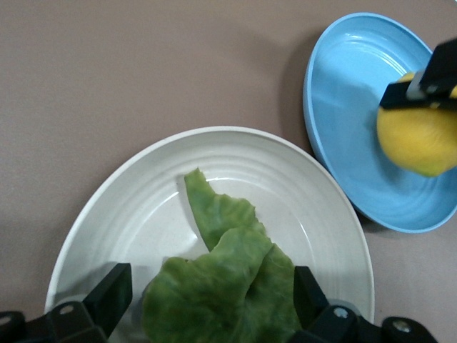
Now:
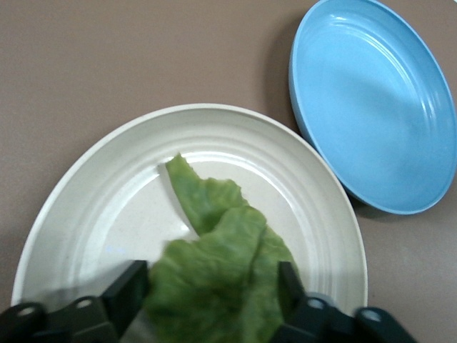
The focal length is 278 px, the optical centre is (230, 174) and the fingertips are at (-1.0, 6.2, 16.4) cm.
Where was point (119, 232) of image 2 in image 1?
[139, 247]
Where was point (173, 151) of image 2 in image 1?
[191, 168]
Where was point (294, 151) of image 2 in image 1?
[306, 171]
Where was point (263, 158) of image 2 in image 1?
[276, 177]
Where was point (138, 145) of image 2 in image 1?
[159, 164]
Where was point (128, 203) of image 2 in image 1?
[148, 219]
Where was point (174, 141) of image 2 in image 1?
[193, 160]
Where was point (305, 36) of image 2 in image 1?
[321, 54]
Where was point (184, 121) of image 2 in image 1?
[203, 142]
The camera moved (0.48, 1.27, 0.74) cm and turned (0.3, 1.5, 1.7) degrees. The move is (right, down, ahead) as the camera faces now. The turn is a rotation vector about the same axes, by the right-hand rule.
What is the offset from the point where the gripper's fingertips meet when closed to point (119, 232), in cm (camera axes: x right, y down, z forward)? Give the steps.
Same point in image 1: (139, 247)
Lens distortion: small
Without the rotation = (139, 247) rotated by (-0.3, -1.5, -1.7) degrees = (133, 252)
Parallax in y = 252 - 232 = 20 px
Pixels from centre = 252 - 174 = 78 px
Depth = (focal length × move down - pixels from centre × move ahead) / parallax = (278 × 1.27 - 78 × 0.74) / 20 = (353.06 - 57.72) / 20 = 295.34 / 20 = 14.8 cm
Right of the camera = (x - centre x) × depth / focal length = (119 - 230) × 14.8 / 278 = -5.9 cm
Down from the camera = (y - centre y) × depth / focal length = (232 - 174) × 14.8 / 278 = 3.1 cm
Offset = (right, down, depth) - fingertips = (-5.9, 3.1, 14.8) - (-1.0, 6.2, 16.4) = (-4.9, -3.1, -1.6) cm
Between the fingers? no
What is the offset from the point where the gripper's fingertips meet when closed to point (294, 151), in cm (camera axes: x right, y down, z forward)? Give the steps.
Same point in image 1: (306, 171)
Lens distortion: small
Without the rotation = (306, 171) rotated by (-0.3, -1.5, -1.7) degrees = (298, 170)
Parallax in y = 170 - 151 = 19 px
Pixels from centre = 170 - 174 = -4 px
Depth = (focal length × move down - pixels from centre × move ahead) / parallax = (278 × 1.27 - (-4) × 0.74) / 19 = (353.06 - (-2.96)) / 19 = 356.02 / 19 = 18.7 cm
Right of the camera = (x - centre x) × depth / focal length = (294 - 230) × 18.7 / 278 = 4.3 cm
Down from the camera = (y - centre y) × depth / focal length = (151 - 174) × 18.7 / 278 = -1.5 cm
Offset = (right, down, depth) - fingertips = (4.3, -1.5, 18.7) - (-1.0, 6.2, 16.4) = (5.3, -7.7, 2.3) cm
Between the fingers? no
